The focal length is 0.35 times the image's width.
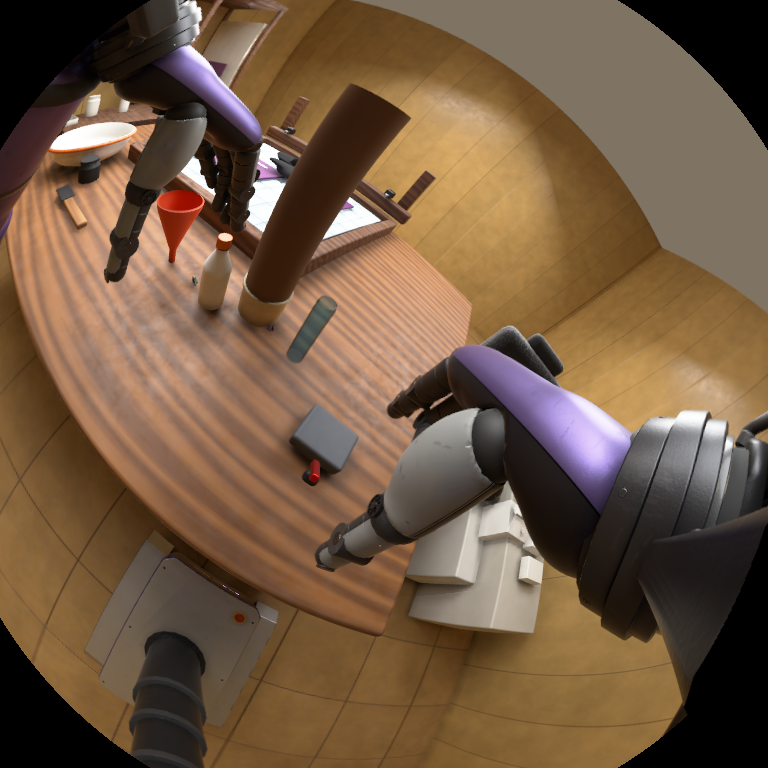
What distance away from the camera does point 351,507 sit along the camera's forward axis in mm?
527

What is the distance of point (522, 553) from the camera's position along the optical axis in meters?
1.064

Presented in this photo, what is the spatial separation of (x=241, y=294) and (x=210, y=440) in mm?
344

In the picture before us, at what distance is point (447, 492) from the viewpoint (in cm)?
12.4

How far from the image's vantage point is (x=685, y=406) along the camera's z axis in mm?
974

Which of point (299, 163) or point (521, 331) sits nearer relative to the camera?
point (299, 163)

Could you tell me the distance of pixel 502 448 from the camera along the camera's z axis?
0.113m

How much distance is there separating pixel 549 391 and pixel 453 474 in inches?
2.33

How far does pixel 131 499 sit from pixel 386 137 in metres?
1.386

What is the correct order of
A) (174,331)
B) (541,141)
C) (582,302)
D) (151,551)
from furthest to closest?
(582,302)
(541,141)
(151,551)
(174,331)

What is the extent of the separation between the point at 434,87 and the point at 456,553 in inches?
159.11

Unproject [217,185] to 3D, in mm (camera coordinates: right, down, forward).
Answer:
(-249, -296, 273)

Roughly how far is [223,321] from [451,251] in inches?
117.42

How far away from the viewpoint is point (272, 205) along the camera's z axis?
0.810 m

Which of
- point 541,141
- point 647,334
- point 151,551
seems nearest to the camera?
point 151,551

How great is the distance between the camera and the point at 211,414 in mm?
444

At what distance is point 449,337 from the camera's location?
116.0cm

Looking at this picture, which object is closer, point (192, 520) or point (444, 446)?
point (444, 446)

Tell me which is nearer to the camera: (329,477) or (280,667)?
(329,477)

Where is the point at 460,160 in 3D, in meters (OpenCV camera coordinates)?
(0.829, -2.421, 2.151)

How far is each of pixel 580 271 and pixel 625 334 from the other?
1.032 meters

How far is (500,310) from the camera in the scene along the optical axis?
10.253ft

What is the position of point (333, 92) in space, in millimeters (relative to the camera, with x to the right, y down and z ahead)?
(-613, -3540, 1867)
